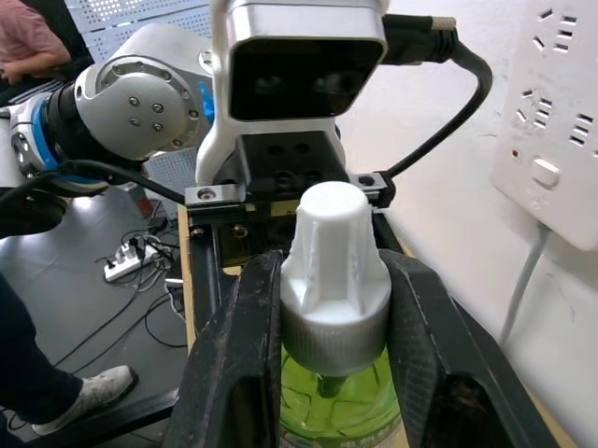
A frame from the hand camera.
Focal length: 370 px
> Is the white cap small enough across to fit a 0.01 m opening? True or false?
False
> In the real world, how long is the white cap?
About 0.045 m
